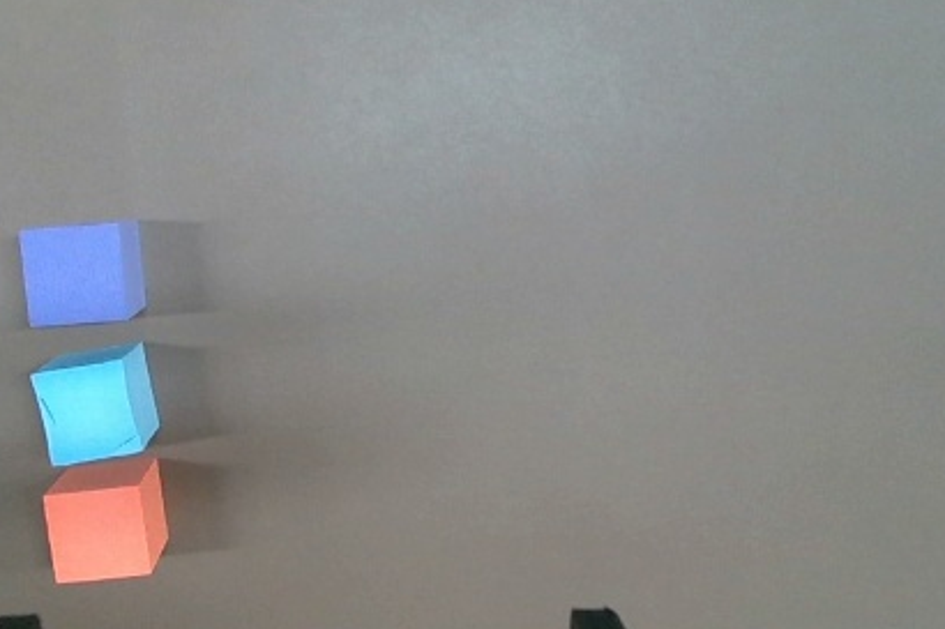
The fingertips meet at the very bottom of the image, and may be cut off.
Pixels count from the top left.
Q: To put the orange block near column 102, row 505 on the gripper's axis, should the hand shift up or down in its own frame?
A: down
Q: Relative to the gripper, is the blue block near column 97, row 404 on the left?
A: yep
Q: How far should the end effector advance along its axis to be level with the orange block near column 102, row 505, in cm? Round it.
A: 39 centimeters
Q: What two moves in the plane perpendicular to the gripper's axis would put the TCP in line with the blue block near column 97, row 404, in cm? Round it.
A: left by 15 centimeters / down by 5 centimeters
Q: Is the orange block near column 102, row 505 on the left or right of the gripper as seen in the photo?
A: left
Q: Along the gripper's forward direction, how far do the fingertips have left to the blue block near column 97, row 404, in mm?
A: 389 millimeters
